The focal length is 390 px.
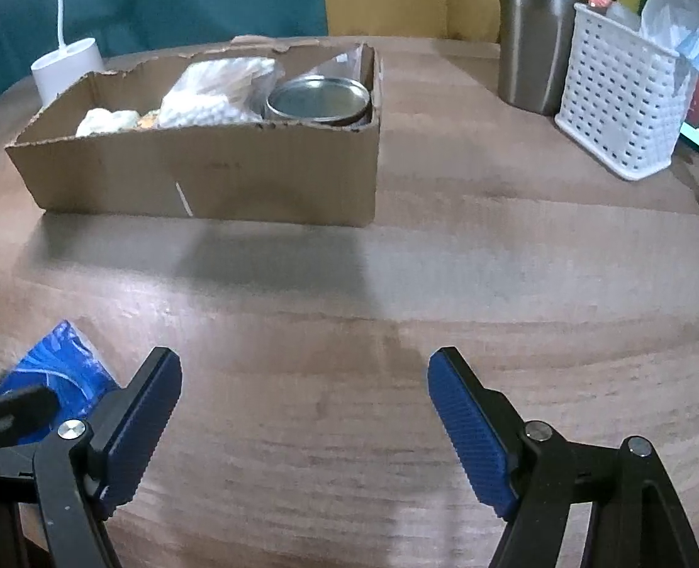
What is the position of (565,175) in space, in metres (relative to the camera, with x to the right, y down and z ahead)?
(0.163, -0.075, 0.249)

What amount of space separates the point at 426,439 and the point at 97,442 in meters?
0.122

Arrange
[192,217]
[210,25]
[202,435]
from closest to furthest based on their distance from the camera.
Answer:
[202,435] → [192,217] → [210,25]

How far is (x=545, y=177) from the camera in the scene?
24.8 centimetres

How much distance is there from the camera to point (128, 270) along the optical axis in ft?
0.654

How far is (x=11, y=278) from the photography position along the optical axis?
19.1 centimetres

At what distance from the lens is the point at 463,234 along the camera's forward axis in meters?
0.215

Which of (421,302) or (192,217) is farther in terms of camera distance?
(192,217)

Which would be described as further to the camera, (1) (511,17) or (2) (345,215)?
(1) (511,17)

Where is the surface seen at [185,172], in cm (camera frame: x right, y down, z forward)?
(-8.8, -6.0, 19.0)

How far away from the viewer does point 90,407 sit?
0.133m

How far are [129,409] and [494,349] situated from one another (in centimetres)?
15.2

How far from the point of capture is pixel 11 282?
18.9 cm

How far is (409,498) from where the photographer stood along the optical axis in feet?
0.437

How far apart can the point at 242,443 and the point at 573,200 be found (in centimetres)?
24.9

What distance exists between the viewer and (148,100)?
0.873 feet

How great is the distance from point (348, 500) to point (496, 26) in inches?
22.47

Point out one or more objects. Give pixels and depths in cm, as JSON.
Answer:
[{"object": "white perforated basket", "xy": [618, 112], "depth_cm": 22.0}, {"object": "lit white desk lamp", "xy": [68, 65], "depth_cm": 30.2}, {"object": "round metal tin", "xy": [318, 100], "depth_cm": 18.5}, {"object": "tissue pack", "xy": [58, 370], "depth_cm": 13.8}, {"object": "steel tumbler", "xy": [540, 30], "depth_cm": 24.3}]
